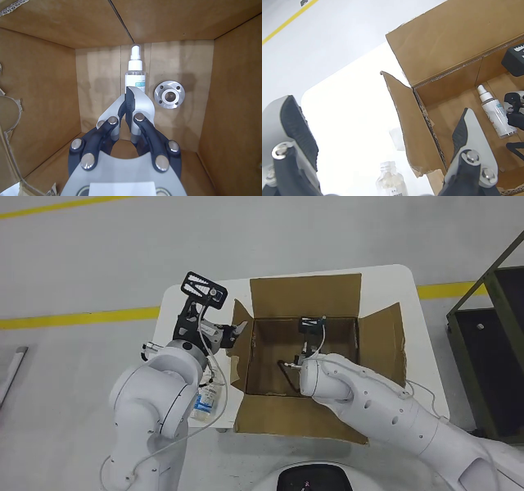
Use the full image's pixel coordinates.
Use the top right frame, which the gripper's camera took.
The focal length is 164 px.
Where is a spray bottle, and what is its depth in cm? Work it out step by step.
Pixel: (493, 111)
Edge pixels: (478, 85), (509, 135)
Apparent size = √((509 - 478)² + (135 - 85)²) = 59 px
Actual size ≈ 13.8 cm
Depth = focal length · actual size / apparent size = 164 · 13.8 / 59 = 38.4 cm
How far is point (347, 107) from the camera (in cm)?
59.0
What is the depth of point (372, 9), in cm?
159.1
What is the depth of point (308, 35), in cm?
184.8
